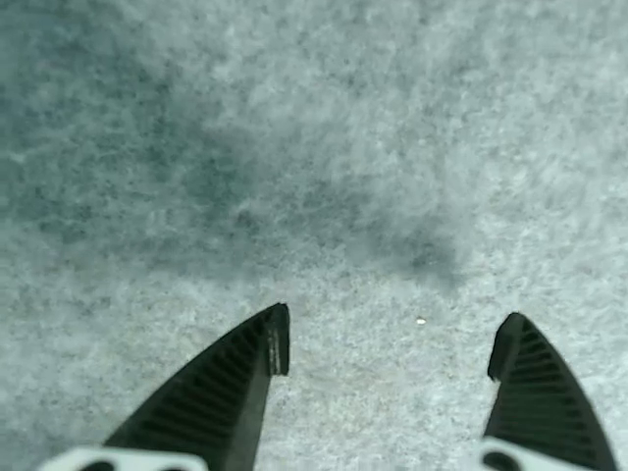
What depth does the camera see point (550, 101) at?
Point (550, 101) lies at roughly 11.5 centimeters from the camera.
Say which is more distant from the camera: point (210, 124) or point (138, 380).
Of point (210, 124) and point (138, 380), the more distant from the viewpoint is point (138, 380).
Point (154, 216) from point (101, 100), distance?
Point (101, 100) lies at a distance from point (154, 216) of about 3.2 centimeters.
